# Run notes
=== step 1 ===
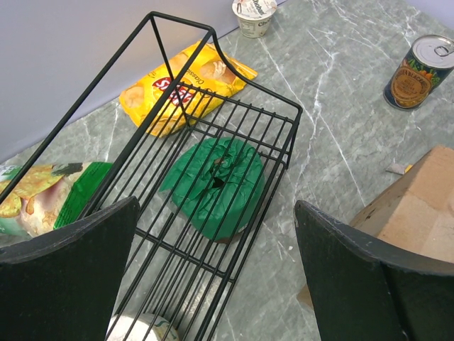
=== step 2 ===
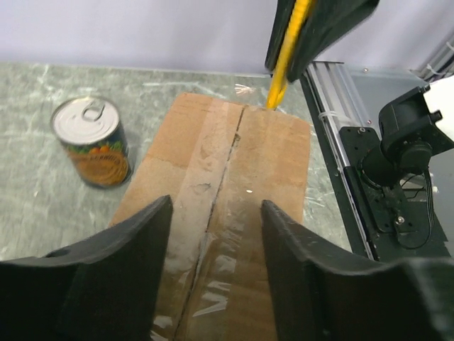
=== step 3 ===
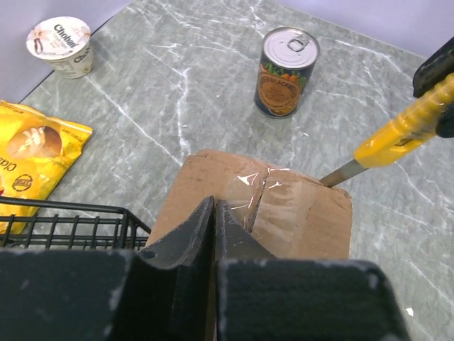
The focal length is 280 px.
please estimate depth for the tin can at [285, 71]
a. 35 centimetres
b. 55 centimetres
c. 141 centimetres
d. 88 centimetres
a
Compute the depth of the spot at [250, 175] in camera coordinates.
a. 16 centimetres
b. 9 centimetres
a
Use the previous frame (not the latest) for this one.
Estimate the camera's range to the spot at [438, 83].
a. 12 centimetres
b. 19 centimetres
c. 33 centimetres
c
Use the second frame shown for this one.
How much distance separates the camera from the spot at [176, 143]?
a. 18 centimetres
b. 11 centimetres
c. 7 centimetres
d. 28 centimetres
a
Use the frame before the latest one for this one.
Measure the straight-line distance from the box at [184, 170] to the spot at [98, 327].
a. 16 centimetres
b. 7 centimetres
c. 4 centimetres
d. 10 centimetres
d
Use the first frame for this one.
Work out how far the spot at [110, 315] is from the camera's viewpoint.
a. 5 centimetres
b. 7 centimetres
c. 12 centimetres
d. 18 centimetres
c
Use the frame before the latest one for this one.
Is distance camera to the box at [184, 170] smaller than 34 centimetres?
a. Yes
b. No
a
